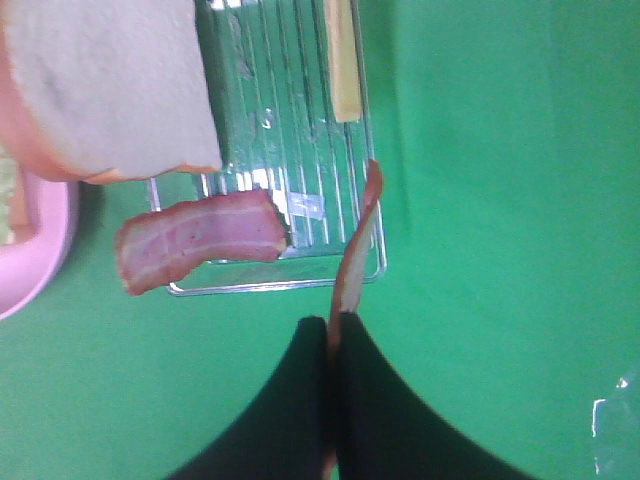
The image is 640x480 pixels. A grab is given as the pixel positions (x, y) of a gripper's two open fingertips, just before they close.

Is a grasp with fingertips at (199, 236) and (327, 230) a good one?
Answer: No

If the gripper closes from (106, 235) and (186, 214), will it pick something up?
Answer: Yes

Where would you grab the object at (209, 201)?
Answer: [[245, 169], [278, 295]]

